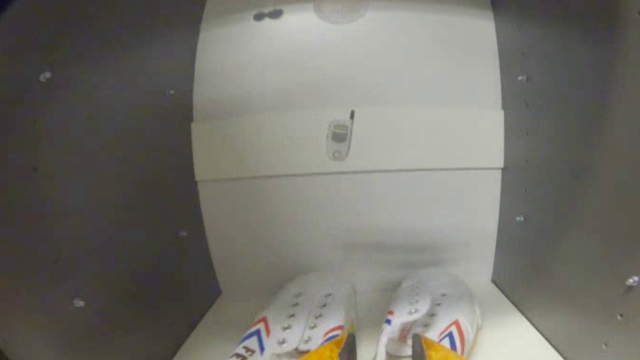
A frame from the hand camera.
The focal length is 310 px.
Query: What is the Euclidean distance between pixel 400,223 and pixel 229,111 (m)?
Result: 0.231
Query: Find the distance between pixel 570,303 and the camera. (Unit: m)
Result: 0.162
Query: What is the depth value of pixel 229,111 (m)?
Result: 0.321
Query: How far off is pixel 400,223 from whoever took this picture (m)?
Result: 0.318
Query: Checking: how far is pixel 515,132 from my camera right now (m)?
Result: 0.260
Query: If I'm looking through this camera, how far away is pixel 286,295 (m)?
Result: 0.282
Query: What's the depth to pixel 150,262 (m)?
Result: 0.236
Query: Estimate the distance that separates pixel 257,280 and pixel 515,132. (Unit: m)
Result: 0.343
